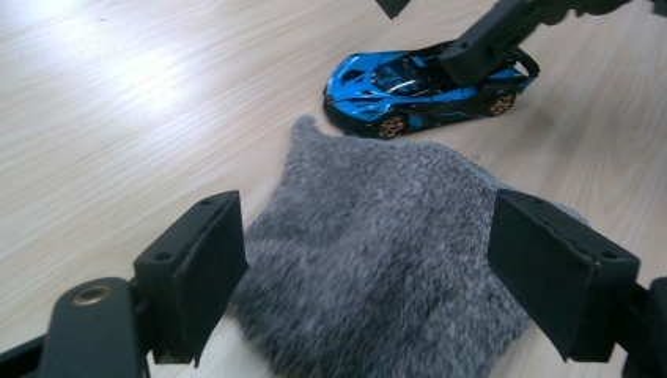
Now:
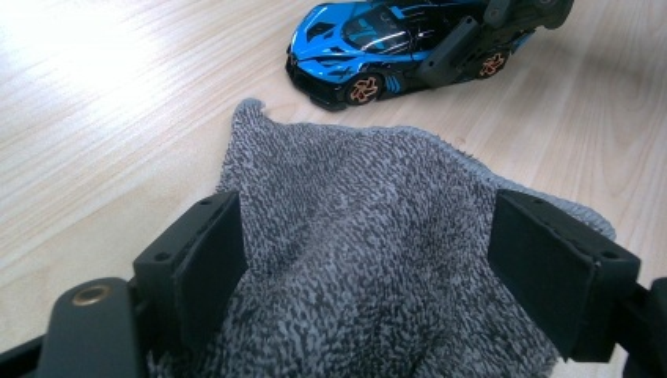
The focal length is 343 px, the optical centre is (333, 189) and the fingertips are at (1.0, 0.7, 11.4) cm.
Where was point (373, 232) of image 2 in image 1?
[402, 212]
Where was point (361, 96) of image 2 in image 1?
[388, 133]
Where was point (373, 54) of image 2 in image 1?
[399, 96]
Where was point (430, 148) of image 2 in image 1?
[448, 158]
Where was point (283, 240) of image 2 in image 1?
[332, 222]
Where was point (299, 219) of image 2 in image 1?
[344, 208]
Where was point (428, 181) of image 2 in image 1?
[445, 182]
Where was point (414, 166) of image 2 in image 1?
[435, 170]
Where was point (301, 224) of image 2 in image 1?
[345, 212]
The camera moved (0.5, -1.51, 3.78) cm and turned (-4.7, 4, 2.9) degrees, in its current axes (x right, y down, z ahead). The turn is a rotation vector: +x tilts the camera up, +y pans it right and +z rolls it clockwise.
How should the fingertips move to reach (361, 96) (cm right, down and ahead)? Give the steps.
Same point in image 1: (388, 133)
Lens distortion: small
With the camera's turn undone = (388, 133) rotated by (4.7, -4, -2.9) degrees = (361, 102)
Disparity in y = 102 − 96 = 6 px, too small to triangulate
Estimated depth ≈ 19.3 cm
Right of the camera = (x − centre x) × depth / focal length = (361 − 333) × 19.3 / 343 = 1.6 cm
Down from the camera = (y − centre y) × depth / focal length = (96 − 189) × 19.3 / 343 = -5.2 cm
From the fingertips = (right, down, depth) − fingertips = (1.6, -5.2, 19.3) − (1.0, 0.7, 11.4) = (0.6, -5.9, 7.9) cm
Between the fingers? no
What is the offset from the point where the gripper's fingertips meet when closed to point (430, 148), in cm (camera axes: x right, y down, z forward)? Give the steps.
Same point in image 1: (448, 158)
Lens distortion: small
With the camera's turn undone = (448, 158) rotated by (4.7, -4, -2.9) degrees = (421, 125)
Disparity in y = 125 − 148 = -23 px
Pixels from centre = 125 − 189 = -64 px
Depth = (focal length × move down − pixels from centre × move ahead) / disparity = (343 × (-1.51) − (-64) × 3.78) / (-23) = (-517.93 − (-241.92)) / (-23) = -276.01 / (-23) = 12.0 cm
Right of the camera = (x − centre x) × depth / focal length = (430 − 333) × 12.0 / 343 = 3.4 cm
Down from the camera = (y − centre y) × depth / focal length = (148 − 189) × 12.0 / 343 = -1.4 cm
From the fingertips = (right, down, depth) − fingertips = (3.4, -1.4, 12.0) − (1.0, 0.7, 11.4) = (2.4, -2.1, 0.6) cm
Between the fingers? no
